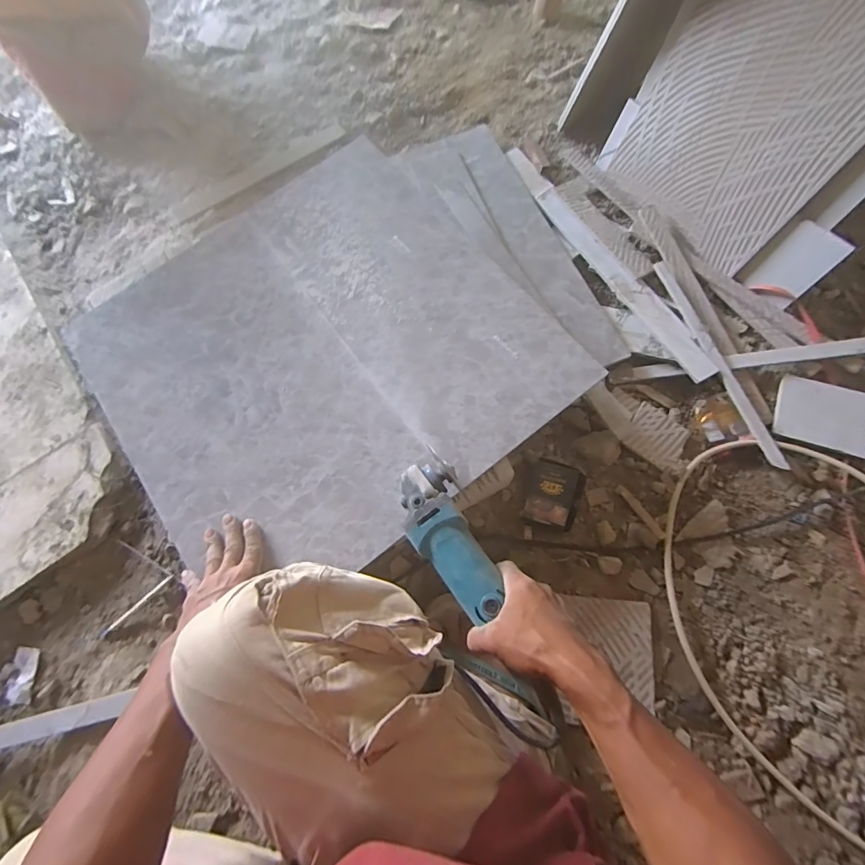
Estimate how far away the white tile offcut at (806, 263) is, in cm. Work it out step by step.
Opposite edges: (812, 221), (748, 287)
Real span ~ 14.6 cm
Apparent span = sqrt((812 - 748)**2 + (287 - 221)**2) = 92 px
Focal length ~ 430 px
Depth = focal length * real span / apparent span = 430 * 14.6 / 92 = 68.2 cm
